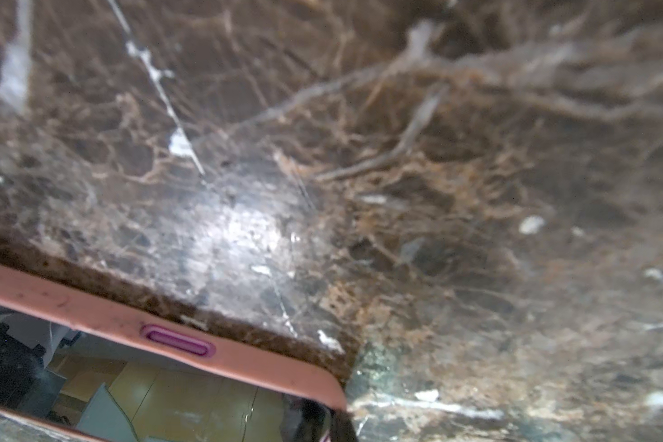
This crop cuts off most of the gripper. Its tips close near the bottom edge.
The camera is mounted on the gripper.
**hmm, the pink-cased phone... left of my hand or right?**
Left

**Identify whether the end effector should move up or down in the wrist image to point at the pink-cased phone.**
Up

